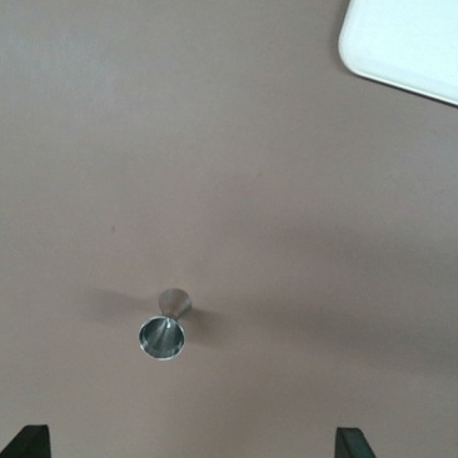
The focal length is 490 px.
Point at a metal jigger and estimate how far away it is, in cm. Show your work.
Position in the image: (162, 335)
Edge pixels: (152, 316), (184, 332)
Size in the image = sqrt((184 - 152)^2 + (332 - 316)^2) = 36 px
Actual size ≈ 3.7 cm
Distance from the camera = focal length * actual size / size in the image = 490 * 3.7 / 36 = 50.4 cm
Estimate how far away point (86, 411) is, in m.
0.647
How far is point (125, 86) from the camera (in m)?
0.544
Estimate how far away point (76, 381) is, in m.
0.636
